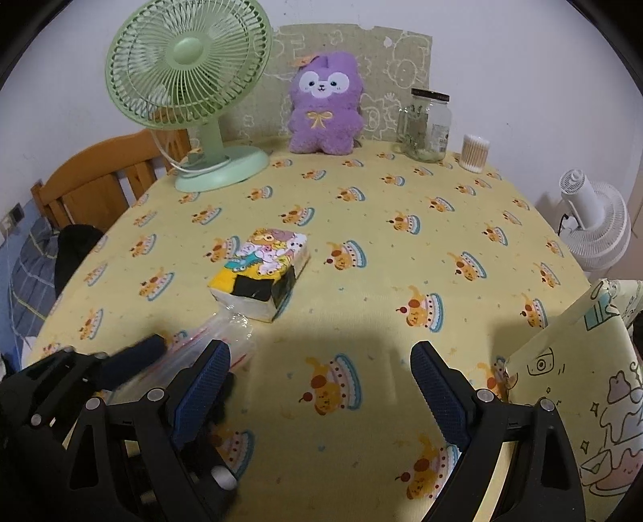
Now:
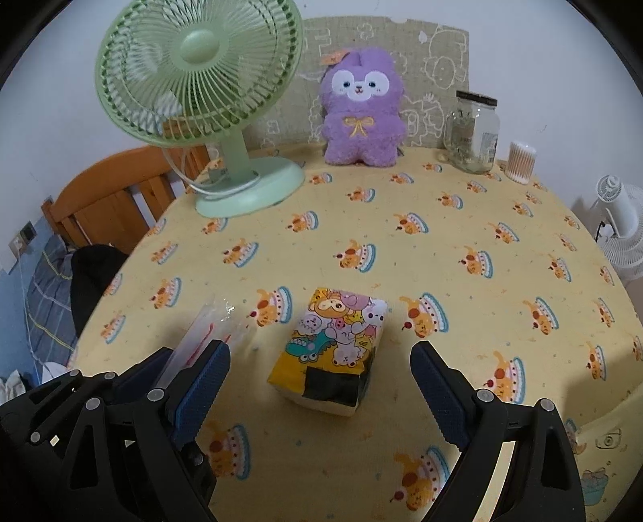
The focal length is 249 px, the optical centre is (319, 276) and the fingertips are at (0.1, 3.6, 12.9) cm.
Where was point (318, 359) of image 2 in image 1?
[246, 270]
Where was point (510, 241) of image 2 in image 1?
[444, 210]
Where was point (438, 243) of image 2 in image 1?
[371, 208]
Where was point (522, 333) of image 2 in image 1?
[443, 276]
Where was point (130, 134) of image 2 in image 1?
[127, 116]
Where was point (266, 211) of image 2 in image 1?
[232, 186]
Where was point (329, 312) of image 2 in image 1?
[261, 241]
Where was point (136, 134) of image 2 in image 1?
[132, 117]
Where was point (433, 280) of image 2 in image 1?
[359, 232]
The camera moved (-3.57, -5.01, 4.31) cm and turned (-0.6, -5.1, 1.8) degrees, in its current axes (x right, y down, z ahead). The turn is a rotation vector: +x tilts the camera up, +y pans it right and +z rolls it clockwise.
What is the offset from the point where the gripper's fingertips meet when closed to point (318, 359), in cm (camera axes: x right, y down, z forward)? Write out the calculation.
Same point in image 1: (246, 270)
Lens distortion: small
Without the rotation = (246, 270) rotated by (0.6, 5.1, -1.8) degrees = (269, 269)
Shift in y = 269 - 359 = -90 px
Pixels from centre = 269 - 276 = -7 px
Depth = (focal length · move down - pixels from centre · move ahead) / shift = (249 · (-5.01) - (-7) · 4.31) / (-90) = (-1247.49 - (-30.17)) / (-90) = -1217.32 / (-90) = 13.5 cm
Right of the camera ≈ -0.1 cm
Down from the camera ≈ 4.7 cm
From the fingertips = (right, down, depth) - fingertips = (-0.1, 4.7, 13.5) - (0.1, 3.6, 12.9) = (-0.2, 1.1, 0.6) cm
Would the fingertips close on that exact spot? maybe
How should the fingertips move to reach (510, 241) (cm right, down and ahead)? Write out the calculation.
Same point in image 1: (444, 210)
Lens distortion: large, but it has little effect on this depth
Without the rotation = (444, 210) rotated by (0.6, 5.1, -1.8) degrees = (471, 199)
Shift in y = 199 - 241 = -42 px
Pixels from centre = 199 - 276 = -77 px
Depth = (focal length · move down - pixels from centre · move ahead) / shift = (249 · (-5.01) - (-77) · 4.31) / (-42) = (-1247.49 - (-331.87)) / (-42) = -915.62 / (-42) = 21.8 cm
Right of the camera ≈ 21.6 cm
Down from the camera ≈ -4.0 cm
From the fingertips = (right, down, depth) - fingertips = (21.6, -4.0, 21.8) - (0.1, 3.6, 12.9) = (21.5, -7.6, 8.9) cm
Would the fingertips close on that exact spot? no
